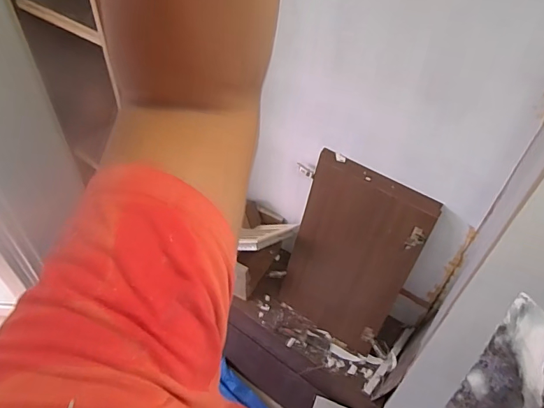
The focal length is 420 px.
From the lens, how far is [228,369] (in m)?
2.039

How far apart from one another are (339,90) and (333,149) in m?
0.196

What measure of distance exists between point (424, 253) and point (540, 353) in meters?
1.021

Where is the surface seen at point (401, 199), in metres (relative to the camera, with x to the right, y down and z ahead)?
(0.376, -0.013, 1.239)

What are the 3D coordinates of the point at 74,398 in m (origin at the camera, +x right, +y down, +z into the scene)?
(-0.081, 0.080, 0.174)

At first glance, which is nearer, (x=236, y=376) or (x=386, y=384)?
(x=386, y=384)

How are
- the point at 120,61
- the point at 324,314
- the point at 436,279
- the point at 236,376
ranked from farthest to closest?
the point at 236,376, the point at 324,314, the point at 436,279, the point at 120,61

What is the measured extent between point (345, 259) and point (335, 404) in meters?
0.554

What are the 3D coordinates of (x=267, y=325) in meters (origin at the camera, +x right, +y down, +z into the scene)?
(-0.017, 0.456, 1.596)

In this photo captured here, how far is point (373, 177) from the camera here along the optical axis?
126.4 cm

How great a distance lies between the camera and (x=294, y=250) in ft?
5.040

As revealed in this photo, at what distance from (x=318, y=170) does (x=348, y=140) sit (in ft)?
0.512

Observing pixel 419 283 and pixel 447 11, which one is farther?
pixel 419 283

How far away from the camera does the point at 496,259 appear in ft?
2.497

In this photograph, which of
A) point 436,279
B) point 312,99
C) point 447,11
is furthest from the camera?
point 436,279

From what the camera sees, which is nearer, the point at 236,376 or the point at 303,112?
the point at 303,112

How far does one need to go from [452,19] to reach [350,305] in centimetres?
96.1

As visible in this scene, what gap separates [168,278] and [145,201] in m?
0.041

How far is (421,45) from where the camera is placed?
39.71 inches

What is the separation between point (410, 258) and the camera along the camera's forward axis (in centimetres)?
128.1

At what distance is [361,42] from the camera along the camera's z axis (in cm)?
109.0

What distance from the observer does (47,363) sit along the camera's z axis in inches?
7.00

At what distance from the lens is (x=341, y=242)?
142.9 centimetres
